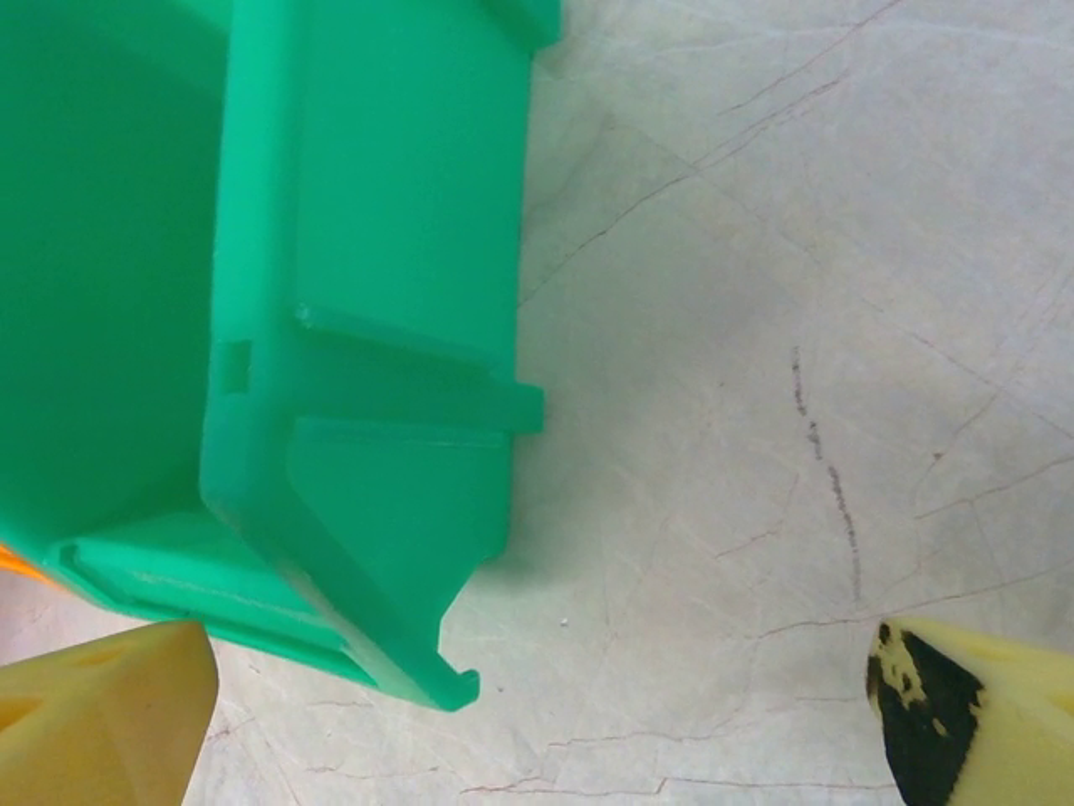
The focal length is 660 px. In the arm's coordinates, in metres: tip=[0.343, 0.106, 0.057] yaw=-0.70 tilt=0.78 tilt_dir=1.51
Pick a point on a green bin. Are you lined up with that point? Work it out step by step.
Green bin: at (262, 402)
Going straight down, the gripper lands at: (654, 607)
Gap right in the image: about -0.018 m
Gap up in the image: about 0.033 m
Image right, in the arm's axes = (cos(yaw), sin(yaw)) = (cos(-0.70), sin(-0.70)) = (0.765, -0.644)
Image up, in the arm's axes = (-sin(yaw), cos(yaw)) = (0.644, 0.765)
Move = gap right * image right + gap up * image up = -0.018 * (0.765, -0.644) + 0.033 * (0.644, 0.765) = (0.007, 0.037) m
Goal = tip + move = (0.343, 0.106) + (0.007, 0.037) = (0.350, 0.143) m
Distance to move = sqrt(0.007^2 + 0.037^2) = 0.038 m
Lined up (within 0.02 m)? 0.038 >= 0.02, so no
